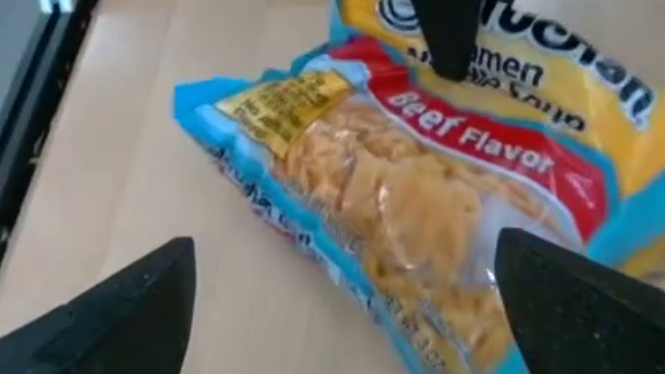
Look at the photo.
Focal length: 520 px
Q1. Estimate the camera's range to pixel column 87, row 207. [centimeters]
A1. It's about 20.5 cm away.

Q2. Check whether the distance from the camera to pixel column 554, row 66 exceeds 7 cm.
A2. Yes

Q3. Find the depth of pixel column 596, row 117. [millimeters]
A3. 142 mm or so.

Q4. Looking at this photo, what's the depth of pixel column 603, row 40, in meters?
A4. About 0.209 m from the camera.

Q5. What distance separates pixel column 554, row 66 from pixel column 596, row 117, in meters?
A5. It's about 0.017 m.

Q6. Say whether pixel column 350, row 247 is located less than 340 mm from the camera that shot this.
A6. Yes

